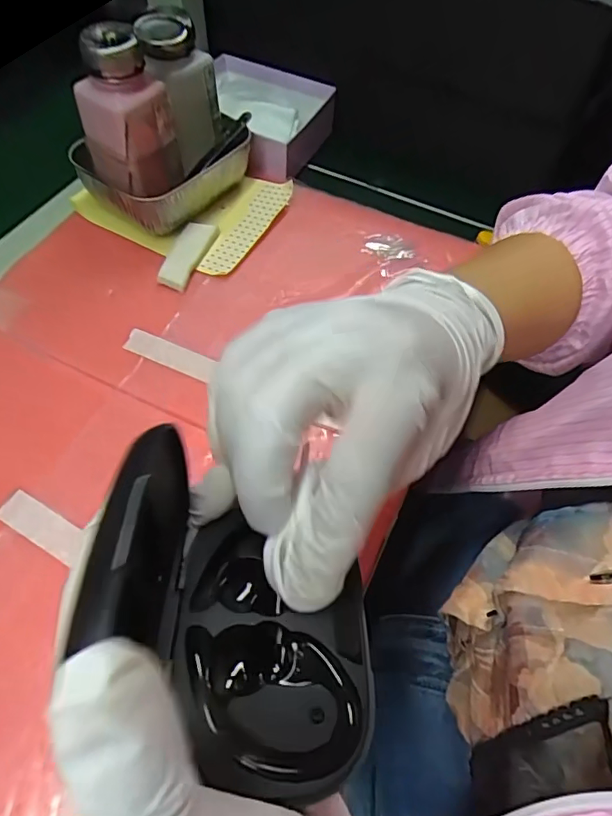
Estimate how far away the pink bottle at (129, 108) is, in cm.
36.4
